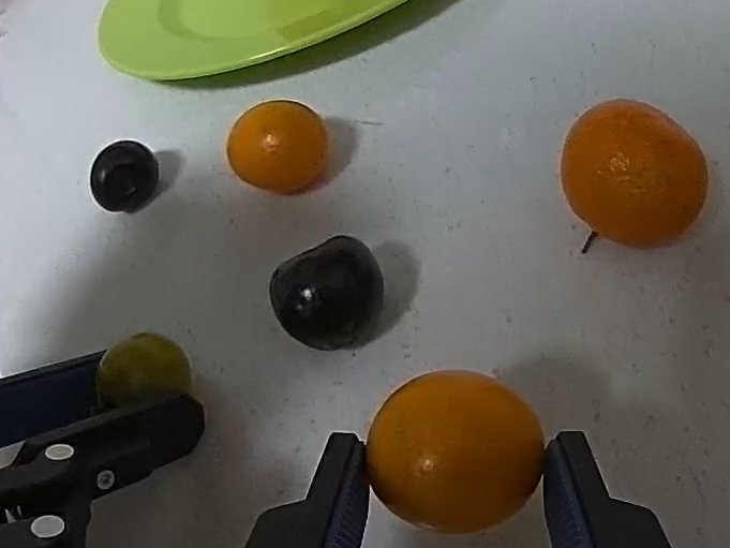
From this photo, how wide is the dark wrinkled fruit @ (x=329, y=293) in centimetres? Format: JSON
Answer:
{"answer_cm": 3.0}
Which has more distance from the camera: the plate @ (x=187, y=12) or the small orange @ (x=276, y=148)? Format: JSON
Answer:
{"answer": "plate"}
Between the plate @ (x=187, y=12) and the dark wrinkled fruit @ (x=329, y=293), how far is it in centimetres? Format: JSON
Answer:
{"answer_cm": 23.1}
